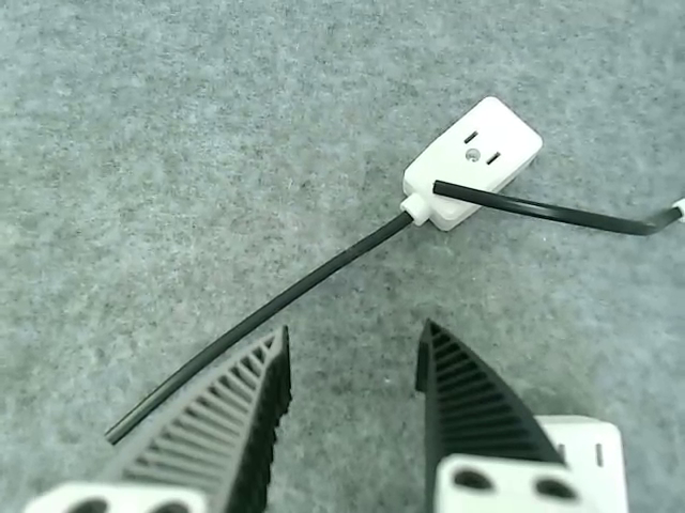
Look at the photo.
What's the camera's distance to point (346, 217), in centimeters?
Its depth is about 19.6 centimeters.
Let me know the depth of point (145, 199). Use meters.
I'd estimate 0.192 meters.
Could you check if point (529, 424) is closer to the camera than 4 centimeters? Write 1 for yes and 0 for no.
0
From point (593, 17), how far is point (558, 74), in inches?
1.8 inches or so.
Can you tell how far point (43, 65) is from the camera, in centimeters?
Somewhere near 20.8 centimeters.
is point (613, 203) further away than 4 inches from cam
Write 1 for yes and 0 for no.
1
